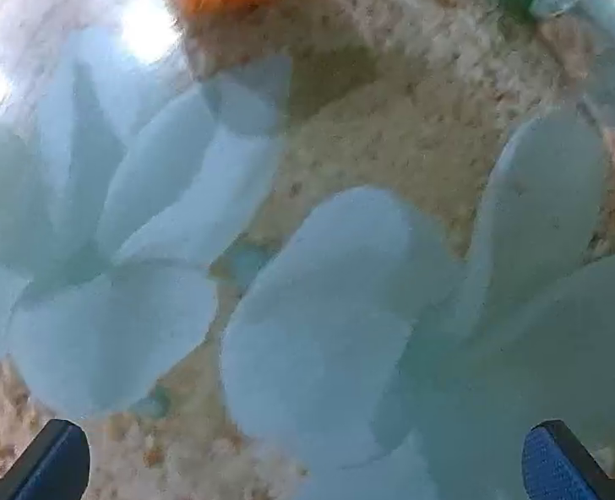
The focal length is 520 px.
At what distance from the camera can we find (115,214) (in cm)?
17.1

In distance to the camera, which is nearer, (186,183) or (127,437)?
(127,437)

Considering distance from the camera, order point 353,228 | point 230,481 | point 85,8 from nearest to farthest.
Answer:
point 230,481
point 353,228
point 85,8

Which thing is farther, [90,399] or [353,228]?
[353,228]

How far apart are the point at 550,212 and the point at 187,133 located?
13.9 cm

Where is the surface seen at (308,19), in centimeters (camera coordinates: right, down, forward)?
(0.0, -9.6, 20.1)

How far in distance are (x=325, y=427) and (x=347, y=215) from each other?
7.1cm

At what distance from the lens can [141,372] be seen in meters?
0.156

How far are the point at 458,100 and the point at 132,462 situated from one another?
0.177 meters

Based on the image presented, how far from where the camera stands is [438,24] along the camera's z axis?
0.674ft

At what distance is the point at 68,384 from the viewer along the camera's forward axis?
0.502ft

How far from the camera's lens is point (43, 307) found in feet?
0.523

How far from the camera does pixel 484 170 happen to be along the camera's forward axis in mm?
186

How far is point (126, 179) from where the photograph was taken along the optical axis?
175 mm

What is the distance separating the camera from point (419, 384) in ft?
0.530

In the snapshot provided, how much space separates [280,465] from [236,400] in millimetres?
25

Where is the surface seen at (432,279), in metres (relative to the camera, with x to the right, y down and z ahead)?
(0.042, 0.010, 0.172)

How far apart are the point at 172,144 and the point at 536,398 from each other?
0.515 feet

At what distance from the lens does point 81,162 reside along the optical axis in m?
0.176

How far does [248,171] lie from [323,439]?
0.093 metres

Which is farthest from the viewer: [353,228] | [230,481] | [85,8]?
[85,8]

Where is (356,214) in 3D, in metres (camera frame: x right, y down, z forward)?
(0.017, -0.012, 0.177)

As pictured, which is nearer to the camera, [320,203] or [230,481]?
[230,481]
